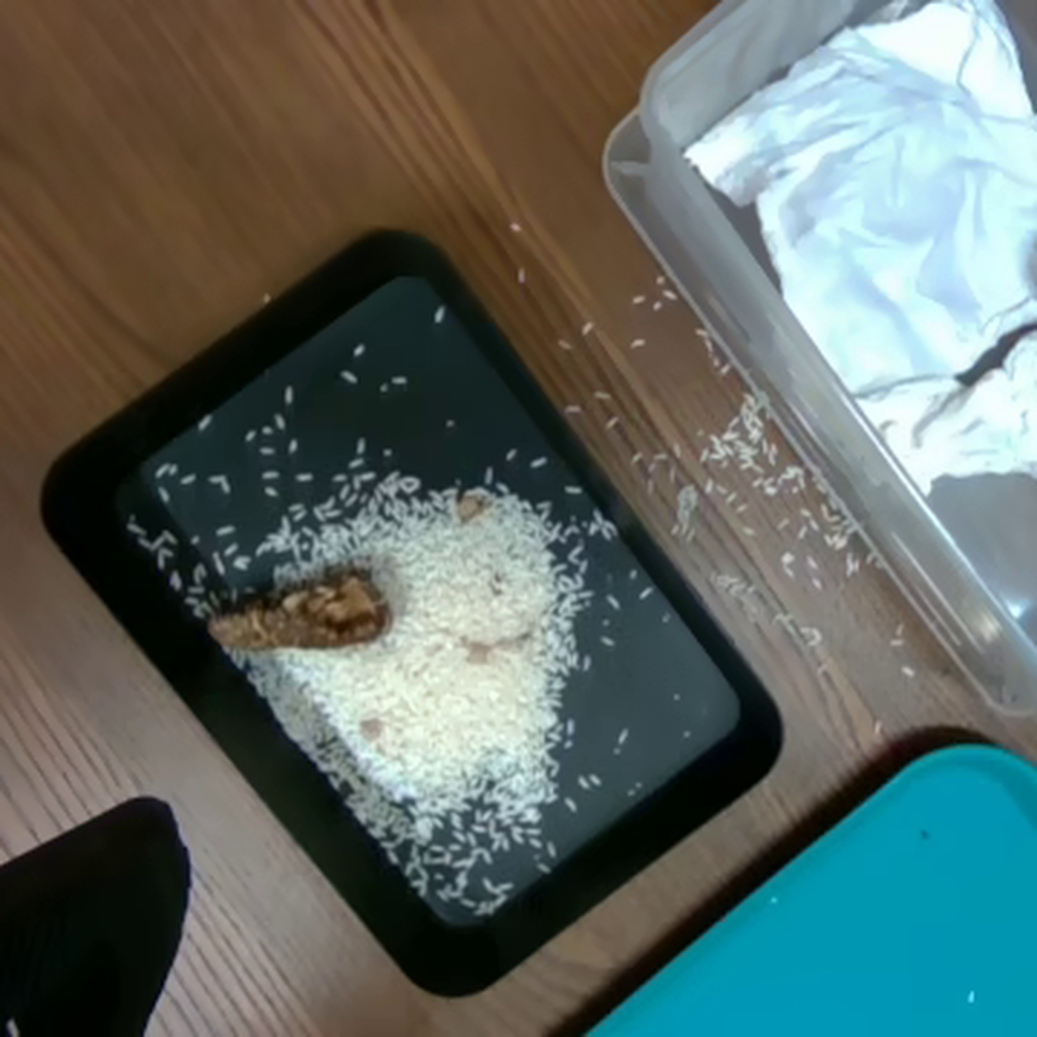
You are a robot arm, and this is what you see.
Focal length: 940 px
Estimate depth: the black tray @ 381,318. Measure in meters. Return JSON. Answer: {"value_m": 0.395}
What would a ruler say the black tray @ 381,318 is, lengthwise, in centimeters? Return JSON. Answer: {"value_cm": 28.8}
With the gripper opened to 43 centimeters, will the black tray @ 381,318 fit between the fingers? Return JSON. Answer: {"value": true}
